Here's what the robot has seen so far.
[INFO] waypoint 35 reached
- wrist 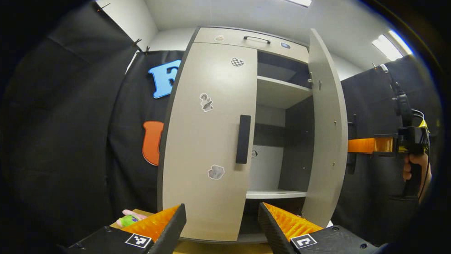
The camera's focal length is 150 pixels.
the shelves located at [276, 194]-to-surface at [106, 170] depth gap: 21.0 cm
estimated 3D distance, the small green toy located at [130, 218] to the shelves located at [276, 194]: 53.2 cm
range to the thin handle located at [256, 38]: 47.9 cm
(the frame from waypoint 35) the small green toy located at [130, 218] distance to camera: 33.6 cm
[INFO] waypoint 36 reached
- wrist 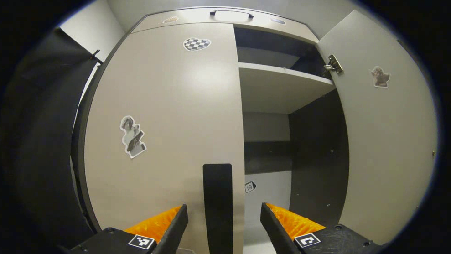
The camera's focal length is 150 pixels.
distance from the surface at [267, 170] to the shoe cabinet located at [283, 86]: 31.7 cm
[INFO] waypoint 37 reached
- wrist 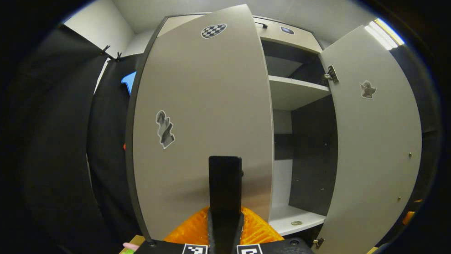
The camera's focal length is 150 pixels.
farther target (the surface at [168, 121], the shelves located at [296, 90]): the shelves located at [296, 90]
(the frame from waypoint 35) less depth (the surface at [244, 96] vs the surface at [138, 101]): the surface at [244, 96]
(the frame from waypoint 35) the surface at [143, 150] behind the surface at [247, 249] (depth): 36.5 cm
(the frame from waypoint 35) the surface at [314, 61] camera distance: 42.4 cm
